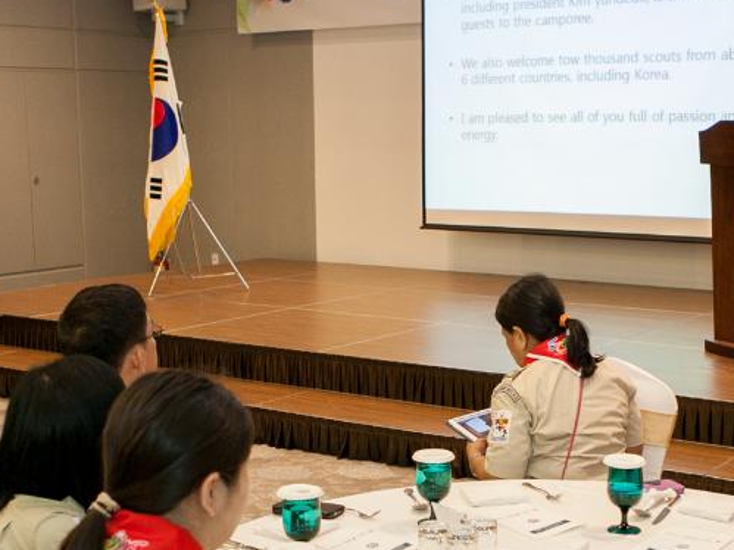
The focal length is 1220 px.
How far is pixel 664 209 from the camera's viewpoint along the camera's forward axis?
25.5 ft

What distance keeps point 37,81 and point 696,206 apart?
5.37 m

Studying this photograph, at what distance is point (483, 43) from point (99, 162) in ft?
12.4

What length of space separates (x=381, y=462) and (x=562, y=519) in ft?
10.1

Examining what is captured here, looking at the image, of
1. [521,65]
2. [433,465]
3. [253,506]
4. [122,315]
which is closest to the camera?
[433,465]

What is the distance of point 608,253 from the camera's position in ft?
27.5

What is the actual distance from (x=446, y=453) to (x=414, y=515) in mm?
207

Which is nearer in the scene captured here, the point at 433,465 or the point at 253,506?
the point at 433,465

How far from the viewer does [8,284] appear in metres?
9.83

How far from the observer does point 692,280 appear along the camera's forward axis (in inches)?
316

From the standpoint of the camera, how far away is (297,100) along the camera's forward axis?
389 inches

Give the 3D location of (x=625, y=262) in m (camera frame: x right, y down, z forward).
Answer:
(1.76, -0.08, 8.29)

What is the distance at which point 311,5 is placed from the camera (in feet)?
31.4

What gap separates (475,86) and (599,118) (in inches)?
38.3

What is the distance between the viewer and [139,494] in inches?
60.9

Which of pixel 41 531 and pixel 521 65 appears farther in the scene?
pixel 521 65

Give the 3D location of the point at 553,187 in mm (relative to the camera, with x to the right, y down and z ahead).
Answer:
(1256, -579, 8235)

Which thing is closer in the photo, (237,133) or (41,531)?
(41,531)

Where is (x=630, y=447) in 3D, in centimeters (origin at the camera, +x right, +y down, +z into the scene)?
(66, 43, 302)

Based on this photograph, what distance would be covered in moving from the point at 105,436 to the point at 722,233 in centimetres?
450

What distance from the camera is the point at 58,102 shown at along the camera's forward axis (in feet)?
33.4

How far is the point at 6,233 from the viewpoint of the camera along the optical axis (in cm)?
981

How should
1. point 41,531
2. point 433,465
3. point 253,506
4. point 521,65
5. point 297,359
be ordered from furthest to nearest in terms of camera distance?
point 521,65 → point 297,359 → point 253,506 → point 433,465 → point 41,531
